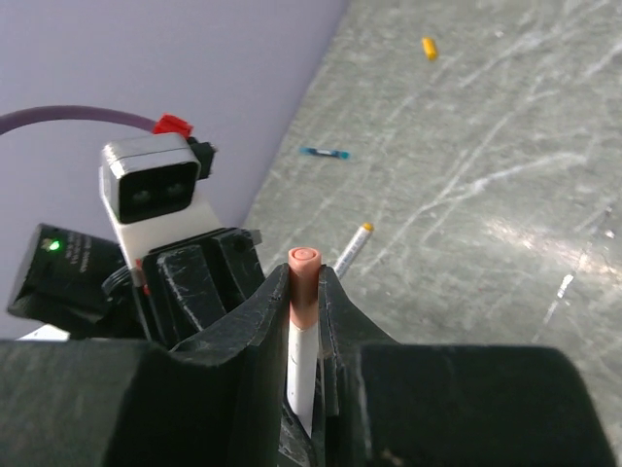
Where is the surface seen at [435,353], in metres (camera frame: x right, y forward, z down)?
(0.010, 0.034, 0.011)

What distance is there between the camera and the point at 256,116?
0.677 meters

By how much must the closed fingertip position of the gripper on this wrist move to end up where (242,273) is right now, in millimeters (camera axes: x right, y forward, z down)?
(-37, 62, 5)

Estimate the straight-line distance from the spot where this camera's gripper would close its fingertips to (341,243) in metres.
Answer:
0.354

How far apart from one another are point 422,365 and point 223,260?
187 mm

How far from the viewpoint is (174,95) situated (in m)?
0.597

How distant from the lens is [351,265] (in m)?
0.479

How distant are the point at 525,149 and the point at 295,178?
34.9cm

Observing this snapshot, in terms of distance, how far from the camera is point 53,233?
9.55 inches

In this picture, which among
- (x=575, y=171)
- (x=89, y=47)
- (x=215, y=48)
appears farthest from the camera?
(x=215, y=48)

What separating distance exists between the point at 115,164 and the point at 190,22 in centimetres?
49.4

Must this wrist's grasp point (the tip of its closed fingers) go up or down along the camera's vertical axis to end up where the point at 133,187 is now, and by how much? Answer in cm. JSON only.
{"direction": "up", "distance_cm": 4.0}

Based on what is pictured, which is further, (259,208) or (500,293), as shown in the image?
(259,208)

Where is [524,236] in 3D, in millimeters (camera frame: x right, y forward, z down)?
(183, 338, 5)

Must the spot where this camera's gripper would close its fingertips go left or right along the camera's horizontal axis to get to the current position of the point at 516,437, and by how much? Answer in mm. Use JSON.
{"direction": "right", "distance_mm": 21}

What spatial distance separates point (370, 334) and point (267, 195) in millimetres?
599

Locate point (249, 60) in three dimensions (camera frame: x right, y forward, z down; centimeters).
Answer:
(-11.6, 63.9, -28.6)

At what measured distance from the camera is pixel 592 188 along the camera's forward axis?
31.1 centimetres

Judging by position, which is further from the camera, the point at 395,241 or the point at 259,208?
the point at 259,208

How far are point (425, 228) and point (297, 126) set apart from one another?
34.0cm

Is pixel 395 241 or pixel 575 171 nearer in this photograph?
pixel 575 171

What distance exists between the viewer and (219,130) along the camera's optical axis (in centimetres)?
65.2

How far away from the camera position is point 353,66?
599 mm

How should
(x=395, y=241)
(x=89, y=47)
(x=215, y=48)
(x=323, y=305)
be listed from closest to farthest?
(x=323, y=305) < (x=395, y=241) < (x=89, y=47) < (x=215, y=48)

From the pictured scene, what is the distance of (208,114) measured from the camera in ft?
2.079

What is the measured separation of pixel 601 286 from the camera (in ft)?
0.943

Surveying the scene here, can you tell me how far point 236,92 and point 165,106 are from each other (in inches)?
4.68
